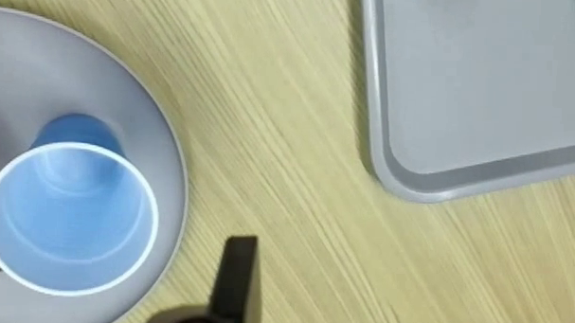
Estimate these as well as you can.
How far from the camera would you say the point at (4, 69) is?
Answer:
around 464 millimeters
How far from the camera would you say the point at (151, 217) is?
Answer:
around 408 millimeters
How far from the camera would you say the point at (42, 239) is?
Answer:
around 433 millimeters
How far from the camera would you say the point at (569, 155) is?
Answer:
around 582 millimeters
How far from the camera would you say the point at (409, 296) is?
Answer:
around 612 millimeters
How far from the camera would you say the point at (313, 157) is?
Answer:
around 542 millimeters
Based on this photo, what's the distance between the point at (432, 304) and the point at (409, 296)?
Answer:
around 27 millimeters
Depth reading at the point at (432, 304)?
Answer:
around 622 millimeters
